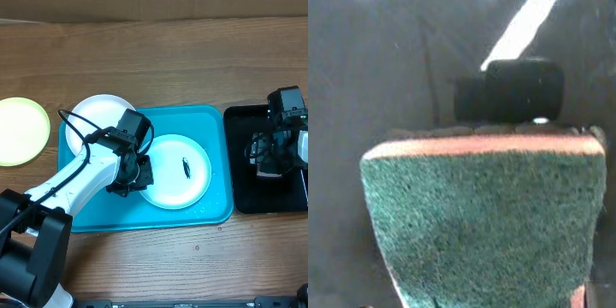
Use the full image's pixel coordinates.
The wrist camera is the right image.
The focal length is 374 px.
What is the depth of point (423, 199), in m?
0.083
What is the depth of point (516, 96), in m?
0.104
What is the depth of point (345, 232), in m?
0.112
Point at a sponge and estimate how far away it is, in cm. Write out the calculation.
Pixel: (486, 252)
Edges: (385, 263), (591, 263)
Span in the image = 591 - 385 = 206 px
True span ≈ 4.9 cm
Distance = focal length × true span / span in the image = 374 × 4.9 / 206 = 8.9 cm
